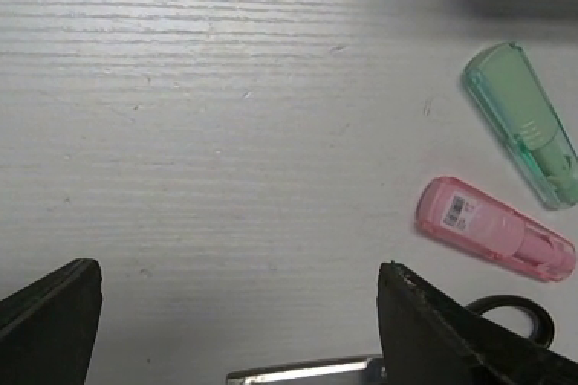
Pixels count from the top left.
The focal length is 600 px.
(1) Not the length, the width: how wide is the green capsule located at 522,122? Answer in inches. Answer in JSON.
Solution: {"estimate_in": 1.0}
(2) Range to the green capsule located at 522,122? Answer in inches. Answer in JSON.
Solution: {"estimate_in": 10.5}
